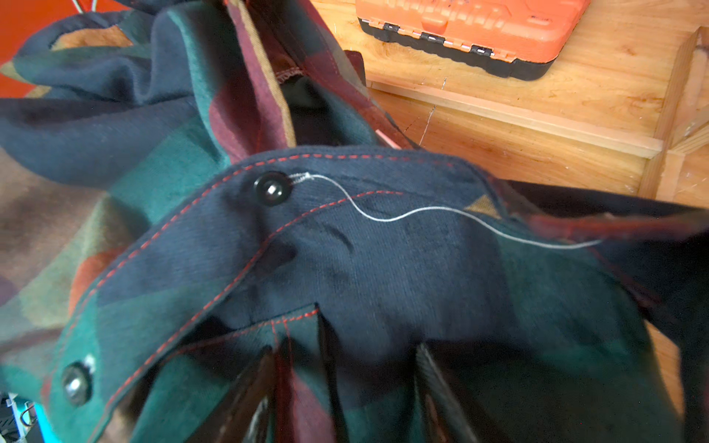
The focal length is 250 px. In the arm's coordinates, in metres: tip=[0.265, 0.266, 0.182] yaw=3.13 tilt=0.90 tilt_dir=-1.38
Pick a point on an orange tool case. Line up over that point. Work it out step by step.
Orange tool case: pixel (508, 37)
Spot straight below the gripper: (390, 342)
Error right in the image: about 0.151 m
Error up in the image: about 0.282 m
Image right, in the arm's axes = (cos(yaw), sin(yaw)) = (cos(3.13), sin(3.13)) = (-1.000, 0.012)
Image up, in the arm's axes = (-sin(yaw), cos(yaw)) = (-0.012, -1.000)
Move = error right * image right + error up * image up = 0.151 * (-1.000, 0.012) + 0.282 * (-0.012, -1.000) = (-0.154, -0.280) m
New position = tip + move = (0.265, 0.266) + (-0.154, -0.280) = (0.111, -0.014) m
Distance to move = sqrt((-0.154)^2 + (-0.280)^2) = 0.320 m
Lined up already (within 0.02 m)? 0.320 >= 0.02, so no
